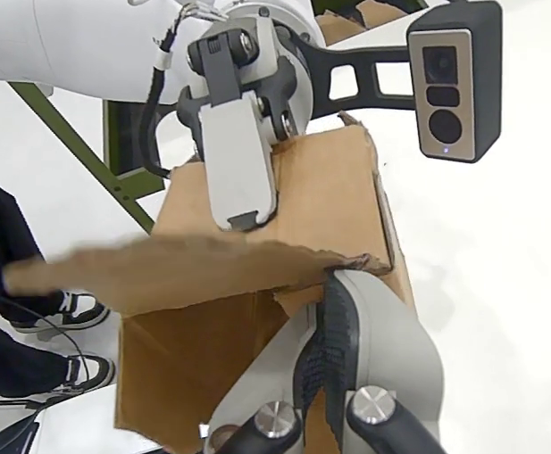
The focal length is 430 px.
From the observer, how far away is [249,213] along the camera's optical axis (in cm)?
15.3

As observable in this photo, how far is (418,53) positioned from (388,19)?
788 millimetres

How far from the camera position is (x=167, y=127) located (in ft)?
2.100

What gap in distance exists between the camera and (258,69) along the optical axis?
0.618 feet

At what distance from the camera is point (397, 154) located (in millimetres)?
485

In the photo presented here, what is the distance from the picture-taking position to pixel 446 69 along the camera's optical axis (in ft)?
0.647

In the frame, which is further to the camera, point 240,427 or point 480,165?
point 480,165

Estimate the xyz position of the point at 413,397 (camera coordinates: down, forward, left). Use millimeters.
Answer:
(37, 88, -29)

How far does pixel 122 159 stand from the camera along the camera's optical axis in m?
0.847

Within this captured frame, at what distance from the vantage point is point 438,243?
0.411 meters

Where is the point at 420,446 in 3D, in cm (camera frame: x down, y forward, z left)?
(3.8, 6.7, -2.4)

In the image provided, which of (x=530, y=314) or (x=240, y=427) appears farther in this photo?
(x=530, y=314)

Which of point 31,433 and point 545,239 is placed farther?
point 31,433

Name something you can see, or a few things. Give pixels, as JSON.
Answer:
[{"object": "carton", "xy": [320, 200]}]

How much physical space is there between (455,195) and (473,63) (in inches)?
10.49

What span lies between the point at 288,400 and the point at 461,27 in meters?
0.175

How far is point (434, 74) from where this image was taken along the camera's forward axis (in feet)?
0.667
